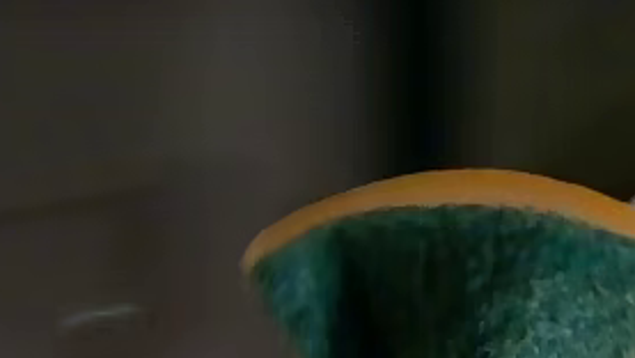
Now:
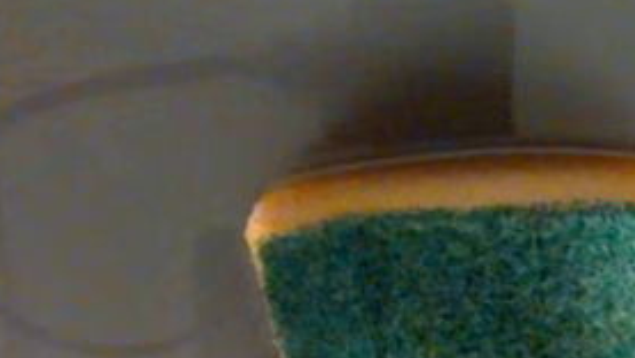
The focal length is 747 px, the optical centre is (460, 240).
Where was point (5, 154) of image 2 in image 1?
out of view
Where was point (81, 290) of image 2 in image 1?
out of view
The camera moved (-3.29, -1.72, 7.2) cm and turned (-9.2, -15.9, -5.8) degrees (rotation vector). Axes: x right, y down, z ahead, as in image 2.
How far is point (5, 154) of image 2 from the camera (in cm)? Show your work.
Match in image 1: out of view, so can't triangulate
Depth by eye: about 10.2 cm
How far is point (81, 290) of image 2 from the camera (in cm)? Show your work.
Match in image 1: out of view, so can't triangulate
Depth by eye: about 10.6 cm
